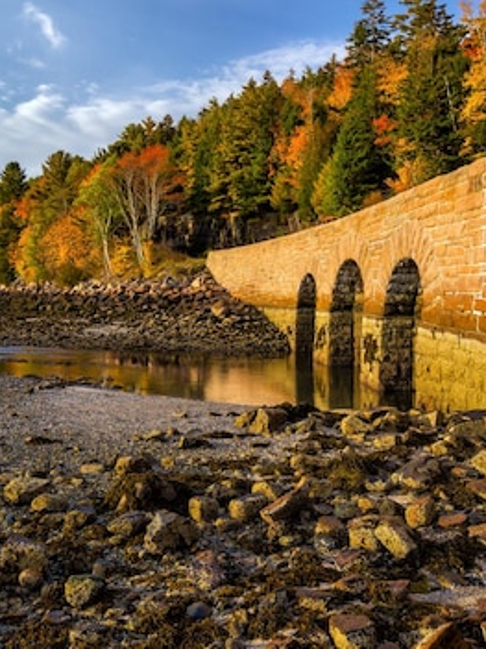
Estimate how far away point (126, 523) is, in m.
4.16
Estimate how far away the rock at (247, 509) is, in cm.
444.5
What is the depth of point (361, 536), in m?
3.96
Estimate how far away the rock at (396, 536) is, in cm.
385.7
